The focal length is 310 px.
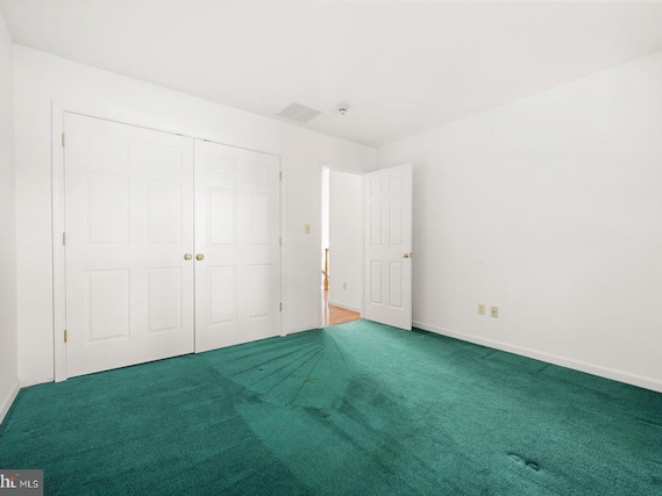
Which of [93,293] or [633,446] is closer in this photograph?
[633,446]

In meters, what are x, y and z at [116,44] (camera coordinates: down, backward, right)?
(-1.50, -2.31, -1.57)

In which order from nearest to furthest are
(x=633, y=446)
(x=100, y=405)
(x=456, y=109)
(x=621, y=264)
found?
1. (x=633, y=446)
2. (x=100, y=405)
3. (x=621, y=264)
4. (x=456, y=109)

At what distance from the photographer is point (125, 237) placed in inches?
107

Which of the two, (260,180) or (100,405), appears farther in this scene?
(260,180)

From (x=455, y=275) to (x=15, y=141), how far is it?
4.17m

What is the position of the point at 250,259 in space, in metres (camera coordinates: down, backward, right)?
(0.13, -3.48, -0.89)

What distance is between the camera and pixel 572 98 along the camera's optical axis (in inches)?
107

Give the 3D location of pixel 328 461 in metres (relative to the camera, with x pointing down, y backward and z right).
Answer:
(1.06, -1.54, -0.01)

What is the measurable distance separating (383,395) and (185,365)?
176 centimetres

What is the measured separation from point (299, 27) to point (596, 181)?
2679 mm

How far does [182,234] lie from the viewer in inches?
119

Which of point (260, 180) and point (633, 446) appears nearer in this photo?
point (633, 446)

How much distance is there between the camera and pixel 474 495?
1.33 meters

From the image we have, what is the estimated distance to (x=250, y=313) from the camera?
3477mm

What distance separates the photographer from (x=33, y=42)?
2282 mm

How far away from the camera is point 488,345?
332 centimetres

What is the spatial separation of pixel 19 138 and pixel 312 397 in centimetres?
285

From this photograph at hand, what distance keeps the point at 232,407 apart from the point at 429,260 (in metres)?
2.83

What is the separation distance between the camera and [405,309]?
12.9ft

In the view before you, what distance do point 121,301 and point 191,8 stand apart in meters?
2.30

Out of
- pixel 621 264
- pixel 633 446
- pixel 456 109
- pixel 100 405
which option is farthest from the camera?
pixel 456 109

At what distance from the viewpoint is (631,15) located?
195cm
